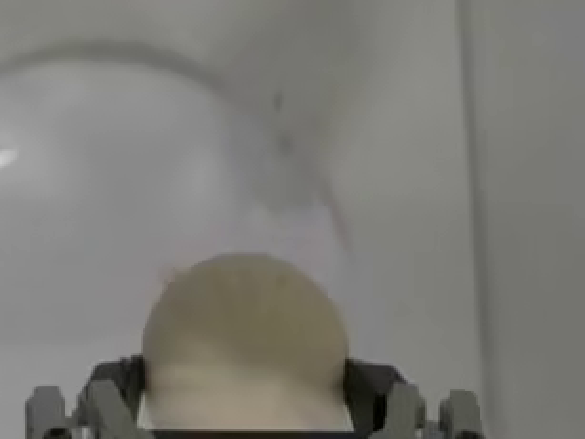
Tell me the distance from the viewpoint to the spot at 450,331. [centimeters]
Somewhere near 44.3 cm.

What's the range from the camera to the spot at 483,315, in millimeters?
Maybe 454 mm.

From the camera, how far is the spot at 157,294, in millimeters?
The depth is 369 mm.

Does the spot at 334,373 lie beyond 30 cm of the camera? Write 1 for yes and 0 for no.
0

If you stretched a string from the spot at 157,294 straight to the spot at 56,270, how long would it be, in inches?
About 2.4 in.

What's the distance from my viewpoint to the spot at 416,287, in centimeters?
Estimated at 43.6 cm.

